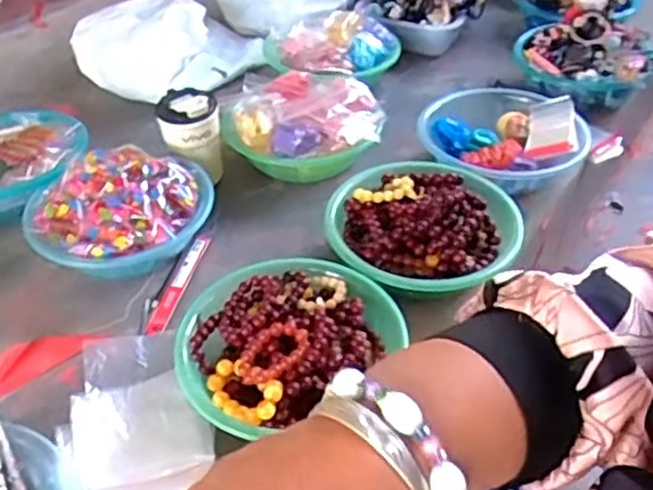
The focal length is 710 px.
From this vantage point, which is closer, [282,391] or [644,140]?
[282,391]

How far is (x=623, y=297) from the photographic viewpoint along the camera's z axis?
327 millimetres

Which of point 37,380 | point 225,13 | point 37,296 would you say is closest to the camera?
point 37,380

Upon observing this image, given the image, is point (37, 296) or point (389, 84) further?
point (389, 84)

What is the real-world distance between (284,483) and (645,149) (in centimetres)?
139.8

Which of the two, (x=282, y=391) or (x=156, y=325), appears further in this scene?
(x=156, y=325)

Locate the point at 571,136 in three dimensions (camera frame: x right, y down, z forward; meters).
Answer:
(0.352, -0.157, 1.028)

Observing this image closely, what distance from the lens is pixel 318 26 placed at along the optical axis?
4.075 ft

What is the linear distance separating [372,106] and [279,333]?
0.46m

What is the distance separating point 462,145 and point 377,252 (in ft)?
1.00

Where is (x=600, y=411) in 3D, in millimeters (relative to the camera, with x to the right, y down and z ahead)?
(109, 67, 291)

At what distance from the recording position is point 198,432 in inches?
27.49

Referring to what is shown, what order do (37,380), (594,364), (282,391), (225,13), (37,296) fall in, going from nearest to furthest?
(594,364) < (282,391) < (37,380) < (37,296) < (225,13)

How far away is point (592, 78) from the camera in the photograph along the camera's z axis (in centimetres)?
113.2

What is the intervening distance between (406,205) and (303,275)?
0.16 m

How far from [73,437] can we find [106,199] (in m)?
0.30

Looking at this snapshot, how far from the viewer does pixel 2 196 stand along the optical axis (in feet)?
3.19

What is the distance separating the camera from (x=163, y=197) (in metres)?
0.89

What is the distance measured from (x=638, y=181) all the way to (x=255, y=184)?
2.432 ft

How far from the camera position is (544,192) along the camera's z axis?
1.01m

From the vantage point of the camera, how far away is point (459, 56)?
1.32 m

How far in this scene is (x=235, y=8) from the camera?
146.0 cm

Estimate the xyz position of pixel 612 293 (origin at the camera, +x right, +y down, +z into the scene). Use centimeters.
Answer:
(13.0, 2.2, 33.0)
